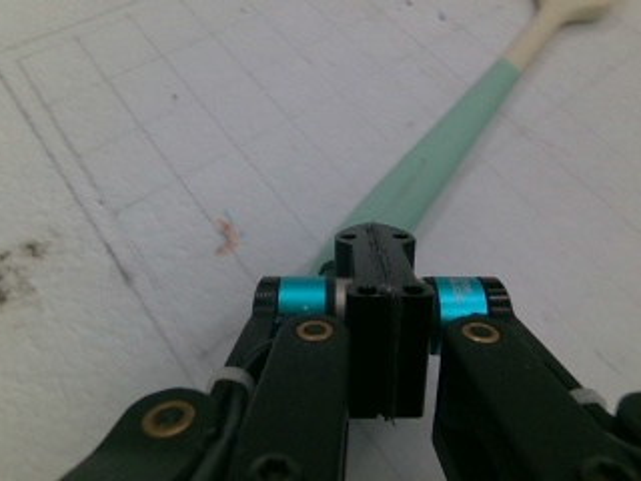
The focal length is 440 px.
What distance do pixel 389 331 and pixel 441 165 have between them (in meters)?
0.076

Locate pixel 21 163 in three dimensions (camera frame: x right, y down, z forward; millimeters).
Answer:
(-85, -22, 124)

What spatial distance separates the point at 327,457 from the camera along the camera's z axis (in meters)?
0.044

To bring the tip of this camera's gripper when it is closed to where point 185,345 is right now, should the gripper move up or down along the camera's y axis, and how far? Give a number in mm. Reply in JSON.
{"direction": "down", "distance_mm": 19}

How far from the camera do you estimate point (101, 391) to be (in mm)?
97

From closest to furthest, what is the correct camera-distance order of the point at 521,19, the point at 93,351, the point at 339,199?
the point at 93,351
the point at 339,199
the point at 521,19

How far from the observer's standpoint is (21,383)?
0.097 metres

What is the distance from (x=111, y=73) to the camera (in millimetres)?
141

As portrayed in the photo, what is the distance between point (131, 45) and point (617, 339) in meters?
0.173

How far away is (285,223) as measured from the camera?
119 mm

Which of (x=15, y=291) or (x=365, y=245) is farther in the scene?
(x=15, y=291)

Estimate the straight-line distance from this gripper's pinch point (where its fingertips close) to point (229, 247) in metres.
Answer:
0.037

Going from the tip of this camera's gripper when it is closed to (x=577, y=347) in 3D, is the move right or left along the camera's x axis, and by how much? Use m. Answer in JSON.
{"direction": "right", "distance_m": 0.052}

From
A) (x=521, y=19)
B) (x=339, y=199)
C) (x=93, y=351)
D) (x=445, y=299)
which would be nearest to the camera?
(x=445, y=299)

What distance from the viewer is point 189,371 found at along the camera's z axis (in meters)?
0.100

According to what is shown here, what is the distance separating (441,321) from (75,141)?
11.6 cm

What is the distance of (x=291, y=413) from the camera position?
0.160ft

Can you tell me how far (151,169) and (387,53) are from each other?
0.090 metres

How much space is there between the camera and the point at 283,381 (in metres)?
0.054

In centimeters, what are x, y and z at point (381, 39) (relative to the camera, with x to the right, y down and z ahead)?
(2.2, -7.3, 15.6)

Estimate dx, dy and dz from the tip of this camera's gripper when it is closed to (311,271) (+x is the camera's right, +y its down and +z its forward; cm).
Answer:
(-1.5, 0.2, 0.1)

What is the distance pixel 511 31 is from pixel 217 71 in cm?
11.1

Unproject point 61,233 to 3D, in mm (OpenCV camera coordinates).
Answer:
(-68, -2, 114)

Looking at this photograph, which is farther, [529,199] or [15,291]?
[529,199]

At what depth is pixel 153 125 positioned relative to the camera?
132mm

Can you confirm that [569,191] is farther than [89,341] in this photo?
Yes

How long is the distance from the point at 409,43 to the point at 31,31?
5.19 inches
